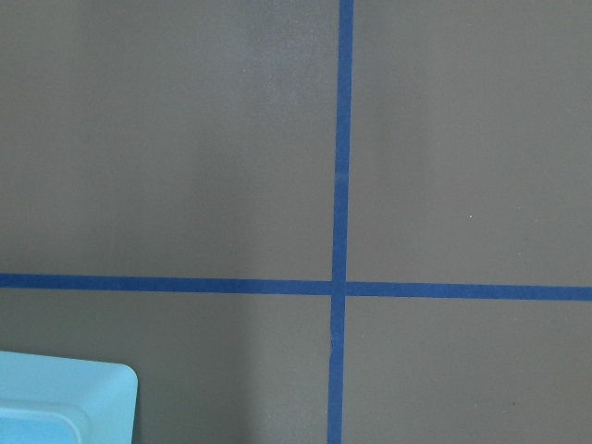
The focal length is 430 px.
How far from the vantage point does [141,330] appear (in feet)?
0.988

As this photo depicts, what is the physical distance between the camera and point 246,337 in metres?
0.302

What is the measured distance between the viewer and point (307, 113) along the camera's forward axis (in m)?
0.306

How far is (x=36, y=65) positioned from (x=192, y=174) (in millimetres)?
137

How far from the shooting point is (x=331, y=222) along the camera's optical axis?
30.5 cm

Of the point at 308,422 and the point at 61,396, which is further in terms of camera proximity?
the point at 308,422

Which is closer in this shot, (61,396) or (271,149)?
(61,396)

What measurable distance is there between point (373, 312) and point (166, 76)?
22.4 cm

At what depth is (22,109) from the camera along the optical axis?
30.3 centimetres

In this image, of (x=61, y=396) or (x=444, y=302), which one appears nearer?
(x=61, y=396)

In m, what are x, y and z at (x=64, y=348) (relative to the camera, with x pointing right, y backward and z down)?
(-0.163, -0.300, 0.090)

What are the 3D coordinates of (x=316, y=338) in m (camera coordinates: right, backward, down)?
(0.015, -0.303, 0.084)

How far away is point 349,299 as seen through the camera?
0.304 m

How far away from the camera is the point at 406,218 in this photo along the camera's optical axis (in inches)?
12.02

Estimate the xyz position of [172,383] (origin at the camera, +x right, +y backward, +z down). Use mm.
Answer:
(-87, -301, 115)

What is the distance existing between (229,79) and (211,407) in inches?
9.20

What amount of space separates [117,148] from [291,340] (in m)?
0.185

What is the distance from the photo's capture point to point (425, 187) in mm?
306

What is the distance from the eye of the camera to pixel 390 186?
30.6 cm

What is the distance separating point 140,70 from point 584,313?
36.3cm

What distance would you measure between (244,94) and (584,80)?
0.809 ft
